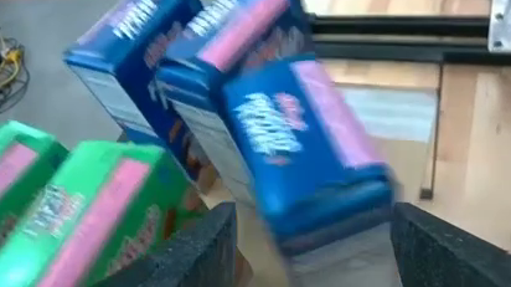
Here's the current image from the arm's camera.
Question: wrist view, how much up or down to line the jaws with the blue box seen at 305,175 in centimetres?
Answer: 0.6 cm up

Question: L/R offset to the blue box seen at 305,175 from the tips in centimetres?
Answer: 0.2 cm to the left

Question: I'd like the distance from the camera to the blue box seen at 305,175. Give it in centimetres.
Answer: 12.1 cm

